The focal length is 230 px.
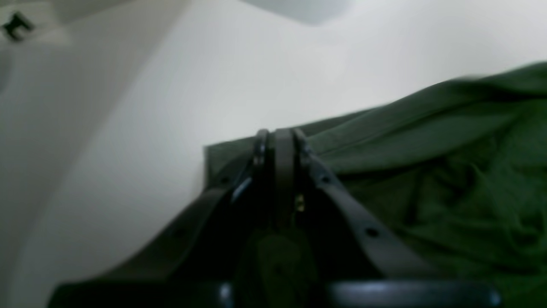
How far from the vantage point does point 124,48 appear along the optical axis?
259 mm

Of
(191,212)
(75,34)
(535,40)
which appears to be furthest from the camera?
(75,34)

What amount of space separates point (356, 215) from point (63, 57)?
365mm

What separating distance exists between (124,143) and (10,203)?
0.454 feet

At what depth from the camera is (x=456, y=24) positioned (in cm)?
21.6

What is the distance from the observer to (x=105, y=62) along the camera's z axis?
10.19 inches

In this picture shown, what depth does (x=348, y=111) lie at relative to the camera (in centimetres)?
21.3

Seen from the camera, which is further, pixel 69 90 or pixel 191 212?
pixel 69 90

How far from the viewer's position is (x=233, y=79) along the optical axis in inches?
9.28

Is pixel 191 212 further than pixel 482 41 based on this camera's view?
No

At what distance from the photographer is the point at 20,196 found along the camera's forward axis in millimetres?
238

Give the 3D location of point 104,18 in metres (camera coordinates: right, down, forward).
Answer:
(-0.205, -0.164, 0.271)

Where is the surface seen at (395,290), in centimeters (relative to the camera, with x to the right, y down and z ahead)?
(2.0, 2.3, 4.0)

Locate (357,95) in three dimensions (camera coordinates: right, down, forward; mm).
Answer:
(73, -56, 215)

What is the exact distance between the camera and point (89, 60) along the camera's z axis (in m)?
0.26

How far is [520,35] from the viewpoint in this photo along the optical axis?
0.21 meters

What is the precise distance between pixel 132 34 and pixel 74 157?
148 mm

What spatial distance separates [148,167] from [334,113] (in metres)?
0.19

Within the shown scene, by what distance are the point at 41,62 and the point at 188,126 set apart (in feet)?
0.70

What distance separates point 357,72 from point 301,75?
53mm

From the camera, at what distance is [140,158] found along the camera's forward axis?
0.755 ft

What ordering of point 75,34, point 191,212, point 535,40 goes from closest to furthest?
1. point 191,212
2. point 535,40
3. point 75,34

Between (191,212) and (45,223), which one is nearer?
(191,212)
